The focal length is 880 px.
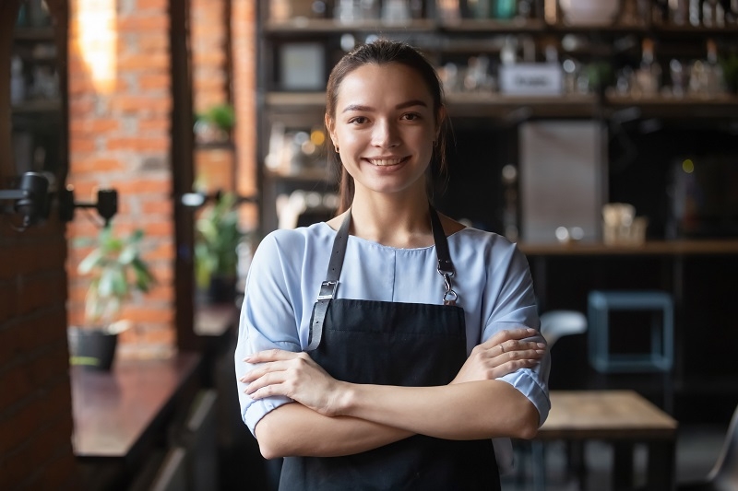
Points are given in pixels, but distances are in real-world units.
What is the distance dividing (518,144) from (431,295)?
555 centimetres

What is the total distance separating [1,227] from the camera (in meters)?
1.56

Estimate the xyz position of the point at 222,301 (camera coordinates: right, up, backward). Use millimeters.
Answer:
(-890, -342, -5332)

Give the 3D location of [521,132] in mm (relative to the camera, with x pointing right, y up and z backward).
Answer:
(1178, 876, -6762)

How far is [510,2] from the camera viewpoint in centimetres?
659

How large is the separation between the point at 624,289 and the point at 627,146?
1.76 meters

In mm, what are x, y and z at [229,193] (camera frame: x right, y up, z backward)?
(-912, 337, -5719)

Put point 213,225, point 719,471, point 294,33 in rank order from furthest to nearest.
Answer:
point 294,33 > point 213,225 > point 719,471

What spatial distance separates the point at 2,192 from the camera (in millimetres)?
1439

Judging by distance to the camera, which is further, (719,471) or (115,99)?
(115,99)

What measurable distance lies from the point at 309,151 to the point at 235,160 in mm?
759

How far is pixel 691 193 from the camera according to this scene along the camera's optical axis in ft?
21.4

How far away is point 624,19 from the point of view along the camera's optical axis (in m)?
6.63

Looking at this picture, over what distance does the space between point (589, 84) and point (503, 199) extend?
125 centimetres

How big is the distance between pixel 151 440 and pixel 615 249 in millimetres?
3632

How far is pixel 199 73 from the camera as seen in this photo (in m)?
5.81

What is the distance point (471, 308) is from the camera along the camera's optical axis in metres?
1.44

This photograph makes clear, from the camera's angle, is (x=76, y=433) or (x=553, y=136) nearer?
(x=76, y=433)

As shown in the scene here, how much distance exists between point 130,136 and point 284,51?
3252 mm

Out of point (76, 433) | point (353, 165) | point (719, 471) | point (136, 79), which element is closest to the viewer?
point (353, 165)

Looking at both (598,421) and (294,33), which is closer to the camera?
(598,421)

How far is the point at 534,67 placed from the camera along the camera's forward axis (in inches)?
251

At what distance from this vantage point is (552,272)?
5.87 metres
